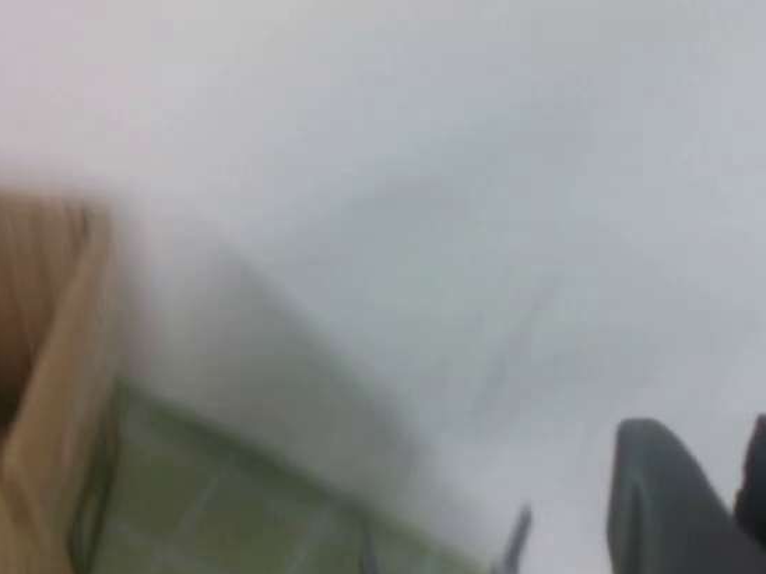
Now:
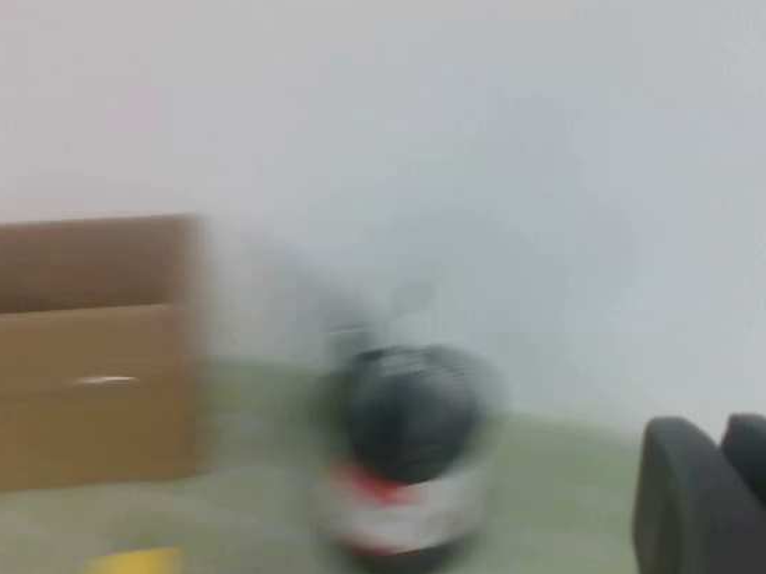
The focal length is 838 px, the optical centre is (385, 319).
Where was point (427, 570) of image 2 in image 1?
out of view
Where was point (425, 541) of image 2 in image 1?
out of view
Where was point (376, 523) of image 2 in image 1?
out of view
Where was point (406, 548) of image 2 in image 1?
out of view
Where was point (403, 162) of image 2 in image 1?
out of view
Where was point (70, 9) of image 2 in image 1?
out of view
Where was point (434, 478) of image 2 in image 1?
out of view
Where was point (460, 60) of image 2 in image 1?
out of view
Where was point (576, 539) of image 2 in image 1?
out of view
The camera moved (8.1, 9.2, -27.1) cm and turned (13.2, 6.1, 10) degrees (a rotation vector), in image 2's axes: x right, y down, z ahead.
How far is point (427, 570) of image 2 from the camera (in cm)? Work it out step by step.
Match in image 1: out of view, so can't triangulate
Depth: about 52.6 cm
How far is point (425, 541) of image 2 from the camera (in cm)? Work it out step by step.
Match in image 1: out of view, so can't triangulate
Depth: about 50.9 cm
